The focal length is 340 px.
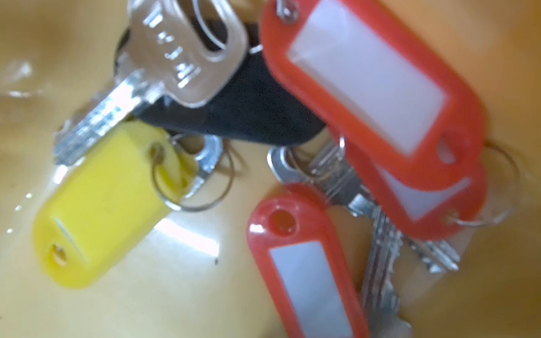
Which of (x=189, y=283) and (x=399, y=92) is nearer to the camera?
(x=399, y=92)

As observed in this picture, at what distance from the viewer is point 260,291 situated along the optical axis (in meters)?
0.091

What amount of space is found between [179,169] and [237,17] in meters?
0.035

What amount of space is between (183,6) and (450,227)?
0.072m

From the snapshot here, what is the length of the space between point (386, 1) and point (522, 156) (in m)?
0.046

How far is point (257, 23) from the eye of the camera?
0.071 m

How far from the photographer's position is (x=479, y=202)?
0.071 m

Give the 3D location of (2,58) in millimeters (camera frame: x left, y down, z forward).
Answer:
(52, -20, 73)

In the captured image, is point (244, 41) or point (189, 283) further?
point (189, 283)

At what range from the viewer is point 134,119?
0.080 m

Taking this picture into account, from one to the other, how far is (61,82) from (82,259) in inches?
1.59

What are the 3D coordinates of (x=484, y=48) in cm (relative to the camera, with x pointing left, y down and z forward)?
(-4.7, -2.4, 7.0)

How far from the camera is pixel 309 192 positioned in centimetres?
7.8

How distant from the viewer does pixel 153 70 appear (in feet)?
0.241

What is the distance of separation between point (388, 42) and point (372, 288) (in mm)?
56

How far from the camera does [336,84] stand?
0.067 m

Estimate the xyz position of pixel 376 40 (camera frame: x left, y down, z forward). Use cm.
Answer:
(-2.1, -2.3, 6.5)

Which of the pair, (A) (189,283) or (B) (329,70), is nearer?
(B) (329,70)

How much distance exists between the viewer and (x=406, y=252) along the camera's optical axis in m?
0.082

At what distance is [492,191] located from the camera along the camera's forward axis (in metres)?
0.077

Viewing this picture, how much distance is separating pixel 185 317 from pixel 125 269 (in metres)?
0.020
